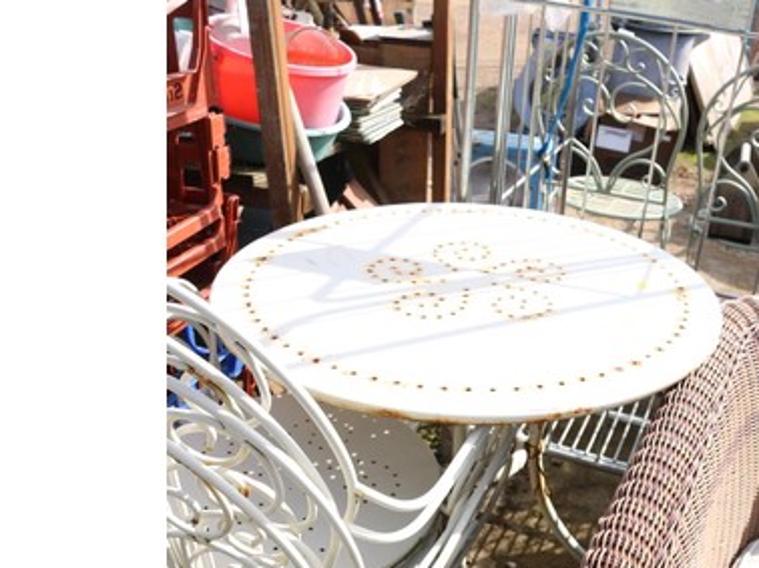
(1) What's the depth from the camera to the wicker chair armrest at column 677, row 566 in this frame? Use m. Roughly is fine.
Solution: Maybe 1.6 m.
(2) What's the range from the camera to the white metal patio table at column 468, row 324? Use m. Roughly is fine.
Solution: 1.8 m.
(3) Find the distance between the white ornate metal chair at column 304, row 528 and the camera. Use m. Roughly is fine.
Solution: Roughly 1.5 m from the viewpoint.
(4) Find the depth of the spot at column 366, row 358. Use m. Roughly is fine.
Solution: That's 1.7 m.
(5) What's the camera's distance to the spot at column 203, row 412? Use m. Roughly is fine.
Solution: About 1.5 m from the camera.
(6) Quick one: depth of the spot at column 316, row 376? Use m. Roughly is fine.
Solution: 1.7 m or so.
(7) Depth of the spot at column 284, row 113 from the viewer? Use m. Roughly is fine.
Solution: I'd say 2.4 m.
